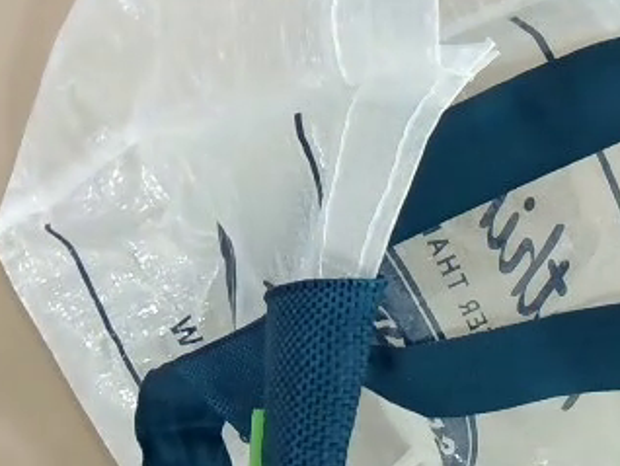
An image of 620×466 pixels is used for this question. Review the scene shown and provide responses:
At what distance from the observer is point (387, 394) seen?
29.3cm

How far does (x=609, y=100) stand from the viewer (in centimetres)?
21.6

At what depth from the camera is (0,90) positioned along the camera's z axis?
0.314 meters

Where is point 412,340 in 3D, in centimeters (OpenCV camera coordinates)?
(4.2, 4.4, 28.7)

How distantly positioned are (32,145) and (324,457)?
0.245 m

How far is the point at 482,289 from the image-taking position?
0.271 meters

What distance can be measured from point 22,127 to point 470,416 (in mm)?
244

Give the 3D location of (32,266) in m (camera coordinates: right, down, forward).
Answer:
(-0.128, 0.014, 0.309)

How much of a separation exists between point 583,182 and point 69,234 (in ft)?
0.705

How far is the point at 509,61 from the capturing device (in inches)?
8.81

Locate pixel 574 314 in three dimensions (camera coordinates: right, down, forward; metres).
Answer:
(0.104, 0.032, 0.265)

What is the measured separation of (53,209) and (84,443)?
11.7 cm

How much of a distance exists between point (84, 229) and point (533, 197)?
0.186 meters

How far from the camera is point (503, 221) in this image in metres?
0.256

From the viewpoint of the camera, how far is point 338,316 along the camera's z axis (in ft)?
0.372

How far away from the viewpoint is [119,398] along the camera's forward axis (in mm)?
317

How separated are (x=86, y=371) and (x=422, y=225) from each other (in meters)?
0.171

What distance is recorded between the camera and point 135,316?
0.985 feet
